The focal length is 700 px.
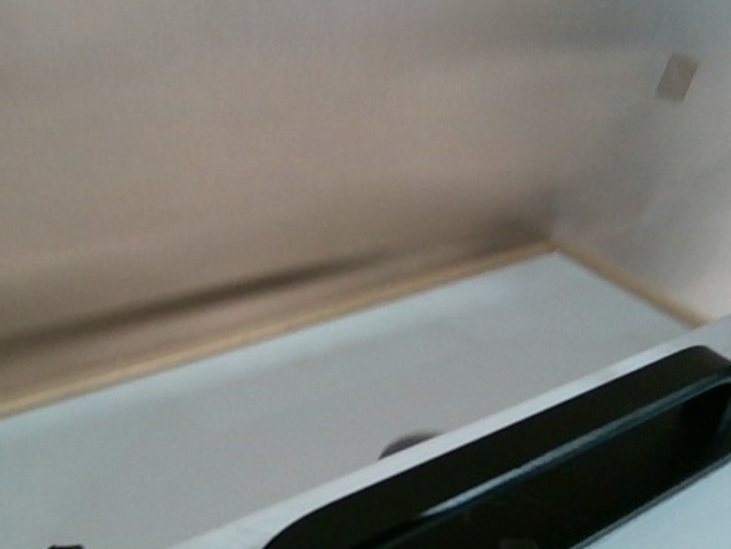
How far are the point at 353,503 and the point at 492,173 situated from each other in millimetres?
226

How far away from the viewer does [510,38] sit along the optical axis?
326mm

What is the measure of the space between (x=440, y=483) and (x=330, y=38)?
175 mm

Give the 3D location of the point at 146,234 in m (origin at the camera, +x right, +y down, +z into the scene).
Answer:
(-0.084, -0.015, 0.264)

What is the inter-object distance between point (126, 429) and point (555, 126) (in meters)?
0.259

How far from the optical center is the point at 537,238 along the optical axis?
411mm

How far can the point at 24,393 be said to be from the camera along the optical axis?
0.264 metres

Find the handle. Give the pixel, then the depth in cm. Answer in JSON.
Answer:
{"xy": [479, 521], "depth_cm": 19.6}

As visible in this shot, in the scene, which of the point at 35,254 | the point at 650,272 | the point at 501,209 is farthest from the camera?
the point at 650,272

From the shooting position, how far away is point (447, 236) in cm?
36.5

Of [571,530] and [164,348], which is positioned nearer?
[571,530]

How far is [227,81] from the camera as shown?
0.841 ft

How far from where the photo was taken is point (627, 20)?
0.367m

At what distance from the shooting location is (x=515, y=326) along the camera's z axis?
0.349 metres

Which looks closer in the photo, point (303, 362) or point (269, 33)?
point (269, 33)

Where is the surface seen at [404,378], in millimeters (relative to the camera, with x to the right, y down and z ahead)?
(17, 45, 303)

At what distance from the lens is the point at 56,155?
0.762 ft

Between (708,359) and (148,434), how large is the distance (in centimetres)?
19.6
